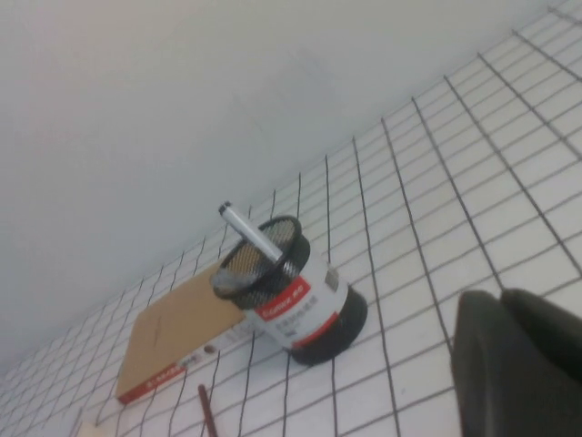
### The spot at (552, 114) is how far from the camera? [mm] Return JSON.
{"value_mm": 498}

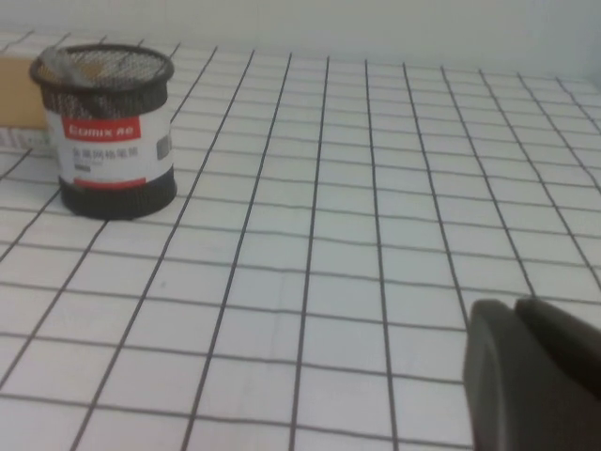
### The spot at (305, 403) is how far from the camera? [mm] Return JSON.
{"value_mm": 282}

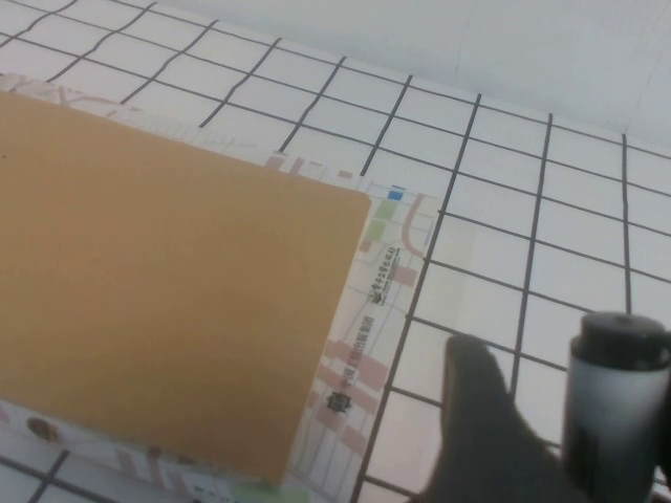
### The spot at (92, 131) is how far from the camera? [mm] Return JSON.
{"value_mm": 316}

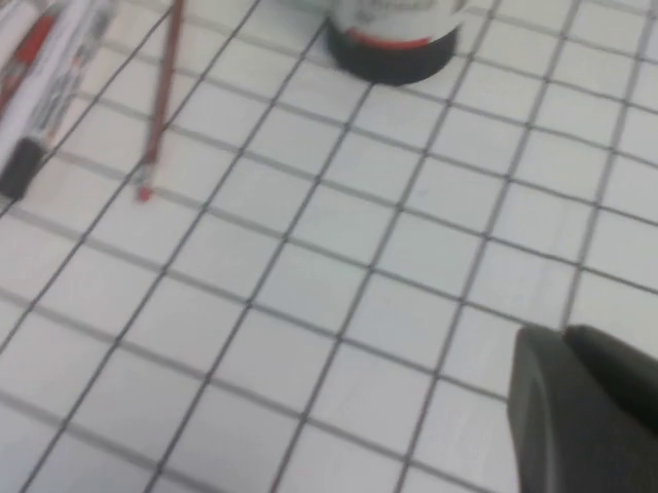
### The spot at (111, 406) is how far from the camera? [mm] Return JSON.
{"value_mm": 278}

